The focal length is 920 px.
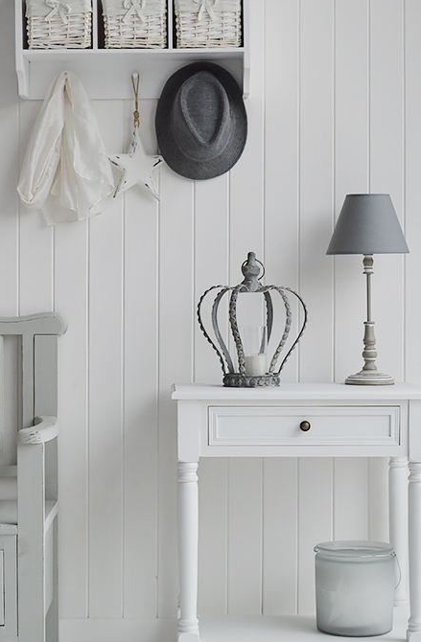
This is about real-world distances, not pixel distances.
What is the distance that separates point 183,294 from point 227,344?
7.4 inches

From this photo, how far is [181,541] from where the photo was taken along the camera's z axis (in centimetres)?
229

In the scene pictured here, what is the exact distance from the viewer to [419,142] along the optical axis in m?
2.60

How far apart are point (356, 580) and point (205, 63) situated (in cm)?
144

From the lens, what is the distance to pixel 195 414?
227 cm

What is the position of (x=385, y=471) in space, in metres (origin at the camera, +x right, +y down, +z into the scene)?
(0.49, 0.42, 2.62)

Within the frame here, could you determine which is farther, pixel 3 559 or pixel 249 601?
pixel 249 601

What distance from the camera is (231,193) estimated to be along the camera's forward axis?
2603mm

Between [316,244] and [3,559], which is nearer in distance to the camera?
[3,559]

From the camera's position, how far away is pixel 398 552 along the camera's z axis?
2.56 meters

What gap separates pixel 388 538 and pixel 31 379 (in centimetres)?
109

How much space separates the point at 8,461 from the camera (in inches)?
102

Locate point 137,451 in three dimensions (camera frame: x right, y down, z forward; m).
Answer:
(-0.20, 0.37, 2.62)

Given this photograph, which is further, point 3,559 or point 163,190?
point 163,190

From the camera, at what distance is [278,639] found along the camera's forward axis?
2.32 meters

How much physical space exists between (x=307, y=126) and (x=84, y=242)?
713 millimetres

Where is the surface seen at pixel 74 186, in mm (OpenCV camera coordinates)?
(-376, -372, 2531)

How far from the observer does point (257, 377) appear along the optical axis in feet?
7.82

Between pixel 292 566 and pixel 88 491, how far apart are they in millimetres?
606

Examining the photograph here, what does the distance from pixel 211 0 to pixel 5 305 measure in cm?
101

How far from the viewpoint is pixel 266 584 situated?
2619 mm
